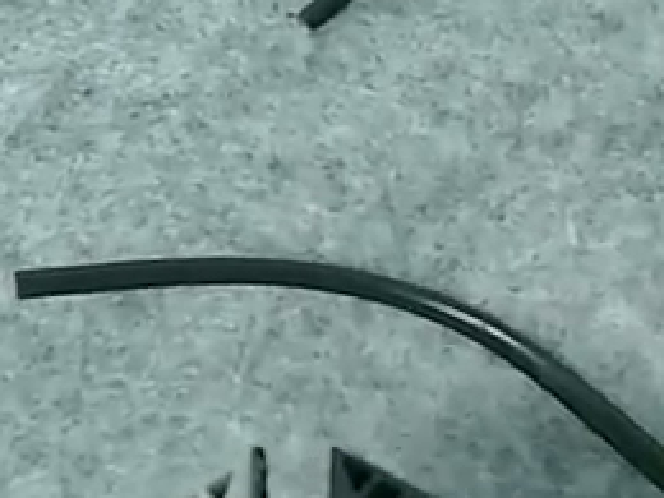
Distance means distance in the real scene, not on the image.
need distance pixel (105, 435) to pixel (174, 389) about 0.011 m
need distance pixel (24, 246) to pixel (649, 443) about 0.094 m
need distance pixel (149, 432) to pixel (218, 72) about 0.057 m
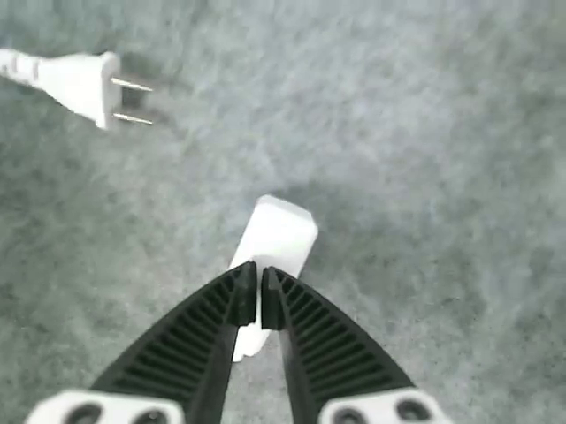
need distance the white block @ (285, 231) to the carpet @ (424, 132) about 0.064 m
need distance pixel (48, 362) to pixel (562, 338) about 0.202 m
need distance pixel (279, 14) to pixel (334, 336) about 0.116 m
